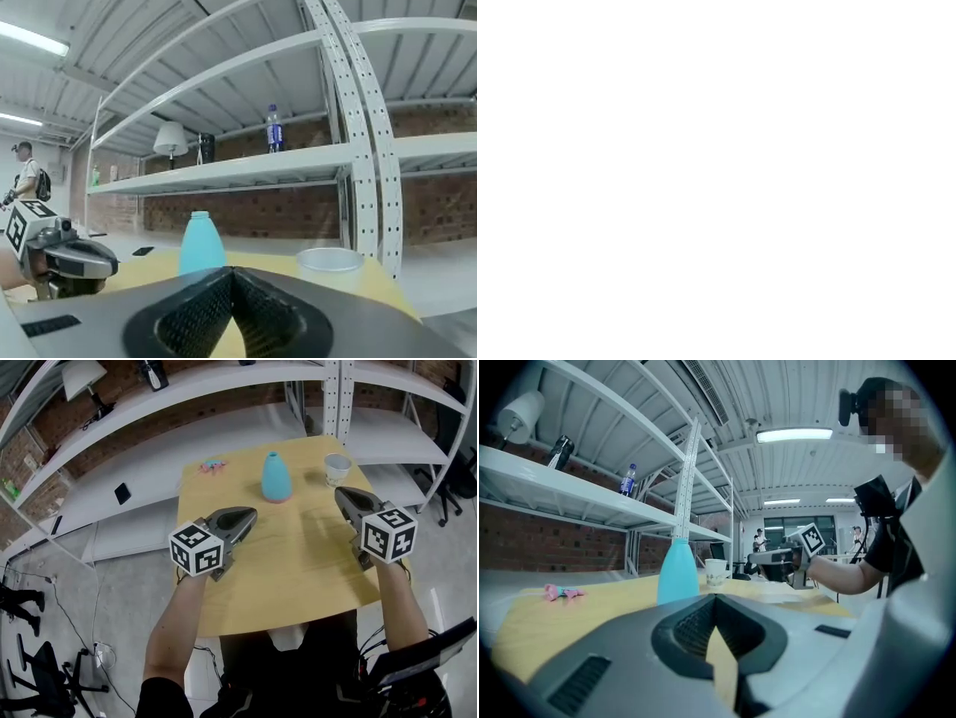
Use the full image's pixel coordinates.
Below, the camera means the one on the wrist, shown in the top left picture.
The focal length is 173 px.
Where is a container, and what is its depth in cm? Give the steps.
Position in the image: (202, 242)
Endpoints: (181, 244), (219, 236)
Size in the image = √((219 − 181)² + (244 − 236)²) = 39 px
True size ≈ 5.6 cm
Depth = focal length × true size / size in the image = 173 × 5.6 / 39 = 24.8 cm
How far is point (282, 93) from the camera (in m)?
0.812
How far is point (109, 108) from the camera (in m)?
1.417
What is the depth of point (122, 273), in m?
0.334
